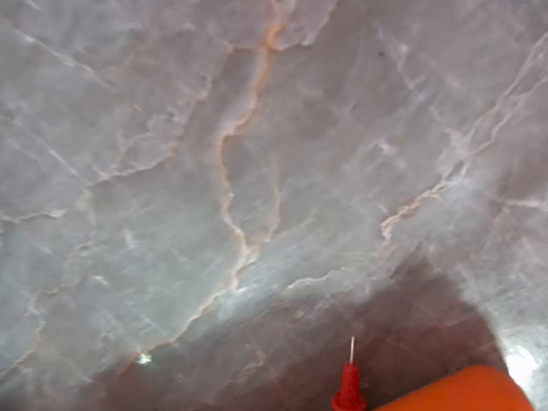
Is the point at (531,395) less than 9 cm away from where the picture was taken?
1) No
2) Yes
1

distance from camera to the point at (547,178)?
1) 10 cm
2) 16 cm
1

How far is the point at (166,314) to the point at (476,147)?
1) 13 cm
2) 26 cm
1

